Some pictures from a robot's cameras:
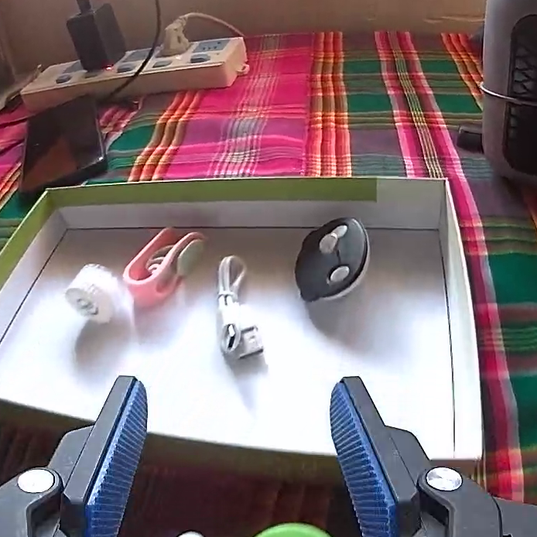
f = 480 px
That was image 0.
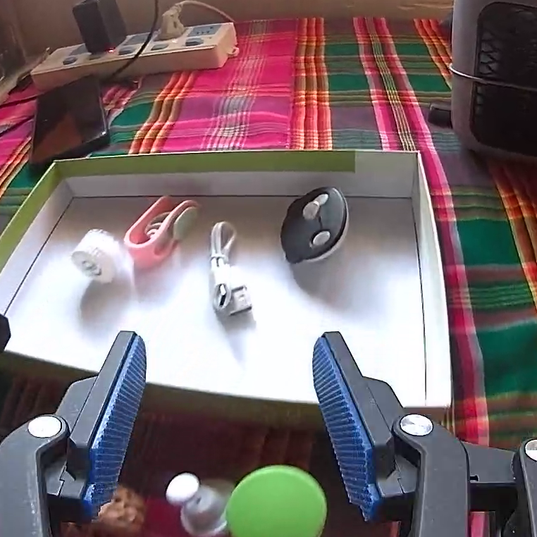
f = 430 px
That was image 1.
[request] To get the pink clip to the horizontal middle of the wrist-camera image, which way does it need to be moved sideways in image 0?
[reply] Right
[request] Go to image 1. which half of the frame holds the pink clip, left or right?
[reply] Left
